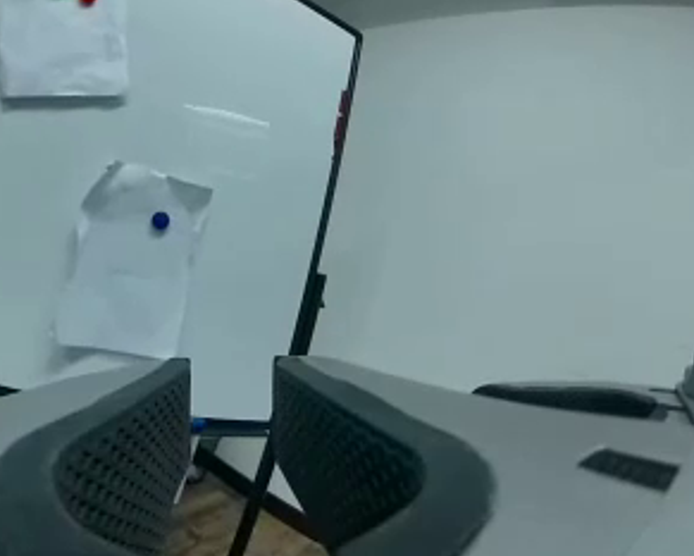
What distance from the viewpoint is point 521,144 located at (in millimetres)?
1444

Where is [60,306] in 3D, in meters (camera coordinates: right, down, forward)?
(-0.408, 0.066, 0.429)

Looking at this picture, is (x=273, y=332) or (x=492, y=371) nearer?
(x=273, y=332)

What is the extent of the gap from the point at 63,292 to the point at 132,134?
27.2 cm

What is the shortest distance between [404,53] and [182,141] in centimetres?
165.0

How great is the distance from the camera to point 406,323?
1.542 m

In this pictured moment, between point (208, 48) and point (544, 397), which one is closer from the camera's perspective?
point (544, 397)

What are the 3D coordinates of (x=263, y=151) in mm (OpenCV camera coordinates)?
(-147, -231, 622)

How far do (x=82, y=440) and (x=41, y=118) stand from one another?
55.3 centimetres

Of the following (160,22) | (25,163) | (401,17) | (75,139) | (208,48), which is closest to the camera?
(25,163)

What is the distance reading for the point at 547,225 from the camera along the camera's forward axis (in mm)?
1375

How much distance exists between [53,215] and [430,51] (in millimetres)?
1881

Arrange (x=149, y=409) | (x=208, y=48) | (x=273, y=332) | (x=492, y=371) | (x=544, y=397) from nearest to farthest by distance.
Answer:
1. (x=149, y=409)
2. (x=544, y=397)
3. (x=208, y=48)
4. (x=273, y=332)
5. (x=492, y=371)

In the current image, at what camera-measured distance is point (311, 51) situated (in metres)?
0.666

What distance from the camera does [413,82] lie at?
5.491 ft

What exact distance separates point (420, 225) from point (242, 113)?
1115 mm

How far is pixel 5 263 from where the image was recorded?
36.6cm

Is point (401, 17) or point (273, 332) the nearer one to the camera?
point (273, 332)

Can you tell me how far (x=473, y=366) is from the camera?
4.662ft

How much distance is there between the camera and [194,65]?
0.506 metres

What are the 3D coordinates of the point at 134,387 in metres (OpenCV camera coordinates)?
(-0.054, 0.032, 0.087)

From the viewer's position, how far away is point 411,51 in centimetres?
171.2

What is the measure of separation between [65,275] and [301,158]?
0.479 m
